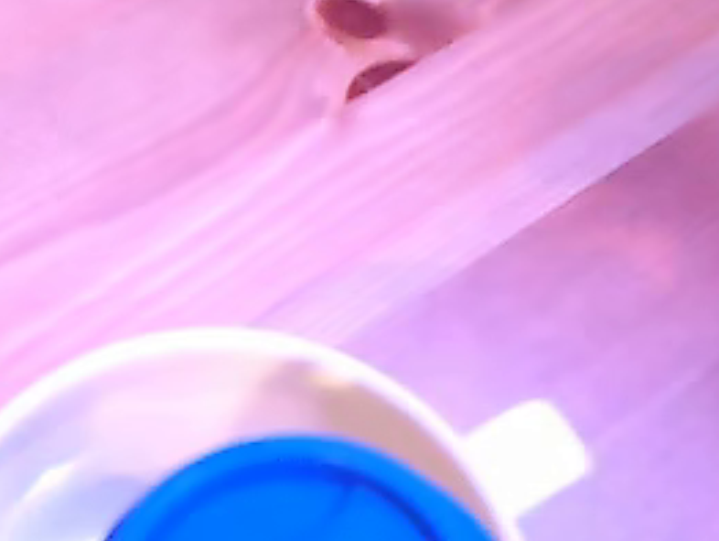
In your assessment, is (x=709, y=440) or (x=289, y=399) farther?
(x=709, y=440)

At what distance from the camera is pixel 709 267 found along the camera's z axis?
289 mm

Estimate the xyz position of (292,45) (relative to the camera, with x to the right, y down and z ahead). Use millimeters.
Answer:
(-16, -52, 289)

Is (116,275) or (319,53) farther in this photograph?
(319,53)

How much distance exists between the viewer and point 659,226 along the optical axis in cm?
29.1

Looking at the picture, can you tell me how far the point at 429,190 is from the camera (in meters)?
0.281

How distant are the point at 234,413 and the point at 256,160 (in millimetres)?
101

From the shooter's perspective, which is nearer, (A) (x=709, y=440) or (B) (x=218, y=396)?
(B) (x=218, y=396)

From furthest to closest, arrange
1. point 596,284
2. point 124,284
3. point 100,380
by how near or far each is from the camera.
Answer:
point 596,284, point 124,284, point 100,380

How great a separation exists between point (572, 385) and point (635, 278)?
0.103 ft

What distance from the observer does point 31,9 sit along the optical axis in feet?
0.910

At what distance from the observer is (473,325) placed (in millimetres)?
269

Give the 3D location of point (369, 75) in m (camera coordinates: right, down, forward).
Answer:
(0.002, -0.045, 0.290)

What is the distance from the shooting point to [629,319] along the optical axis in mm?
279

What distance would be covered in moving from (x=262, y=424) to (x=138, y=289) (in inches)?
3.10

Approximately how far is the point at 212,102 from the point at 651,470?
4.87 inches

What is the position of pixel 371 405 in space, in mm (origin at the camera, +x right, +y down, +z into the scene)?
(2, 19, 176)

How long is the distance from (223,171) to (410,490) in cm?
18.1

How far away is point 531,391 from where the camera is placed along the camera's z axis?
26.6 cm

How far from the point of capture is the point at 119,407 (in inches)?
6.88

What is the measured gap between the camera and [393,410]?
0.175 meters

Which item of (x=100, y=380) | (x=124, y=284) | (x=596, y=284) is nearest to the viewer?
(x=100, y=380)
